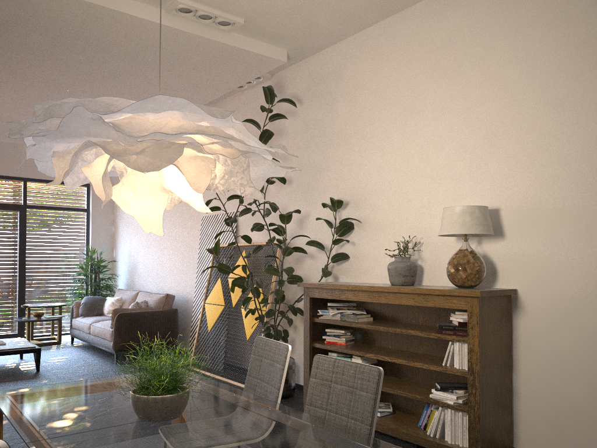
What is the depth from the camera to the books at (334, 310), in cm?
478.0
